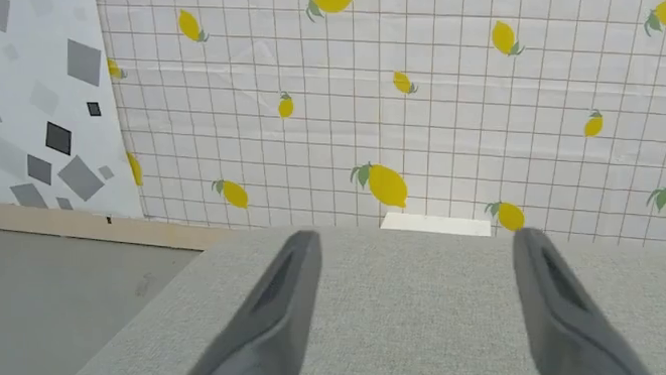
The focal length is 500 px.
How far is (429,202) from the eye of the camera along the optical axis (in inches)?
39.41

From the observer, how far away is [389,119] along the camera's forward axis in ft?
3.145

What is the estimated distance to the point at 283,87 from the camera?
990 mm

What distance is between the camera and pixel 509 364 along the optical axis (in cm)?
30.4

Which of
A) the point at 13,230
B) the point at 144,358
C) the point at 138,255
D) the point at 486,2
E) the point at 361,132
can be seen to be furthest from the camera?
the point at 13,230

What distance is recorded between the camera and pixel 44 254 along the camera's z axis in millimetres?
1260

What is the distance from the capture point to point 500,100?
0.887m

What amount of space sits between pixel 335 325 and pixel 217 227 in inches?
33.12

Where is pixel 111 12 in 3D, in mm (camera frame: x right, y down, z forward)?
(-429, -341, 1023)

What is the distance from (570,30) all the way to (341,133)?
0.462m

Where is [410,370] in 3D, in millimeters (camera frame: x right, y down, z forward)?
(50, 118, 309)

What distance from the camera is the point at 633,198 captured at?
2.889 ft

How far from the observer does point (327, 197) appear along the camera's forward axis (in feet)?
3.481

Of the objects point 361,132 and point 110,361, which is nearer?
point 110,361

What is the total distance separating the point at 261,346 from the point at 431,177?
3.033ft

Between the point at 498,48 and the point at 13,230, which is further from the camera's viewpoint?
the point at 13,230

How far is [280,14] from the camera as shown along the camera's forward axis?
93.6 centimetres

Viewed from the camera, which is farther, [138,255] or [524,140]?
[138,255]

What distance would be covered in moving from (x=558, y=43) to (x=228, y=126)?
0.662m

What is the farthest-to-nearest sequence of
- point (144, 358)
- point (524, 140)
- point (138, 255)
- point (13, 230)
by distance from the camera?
point (13, 230) → point (138, 255) → point (524, 140) → point (144, 358)

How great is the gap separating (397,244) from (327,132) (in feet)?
1.813

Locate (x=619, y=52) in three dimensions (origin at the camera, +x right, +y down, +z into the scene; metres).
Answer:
(0.493, -0.236, 0.803)

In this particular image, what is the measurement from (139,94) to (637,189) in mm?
1018
